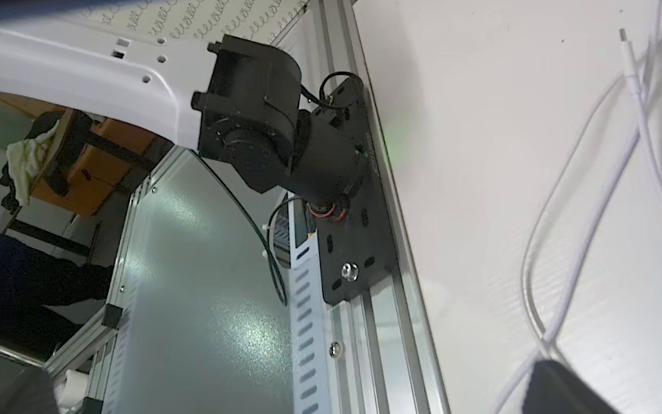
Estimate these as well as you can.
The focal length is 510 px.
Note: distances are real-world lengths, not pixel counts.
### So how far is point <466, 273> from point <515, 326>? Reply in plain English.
Around 0.044 metres.

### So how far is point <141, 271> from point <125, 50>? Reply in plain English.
Around 0.497 metres.

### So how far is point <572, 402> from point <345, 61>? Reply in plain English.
Around 0.471 metres.

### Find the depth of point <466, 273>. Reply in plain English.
The depth is 0.332 metres.

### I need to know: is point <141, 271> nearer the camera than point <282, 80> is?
No.

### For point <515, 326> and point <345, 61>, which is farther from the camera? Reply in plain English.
Point <345, 61> is more distant.

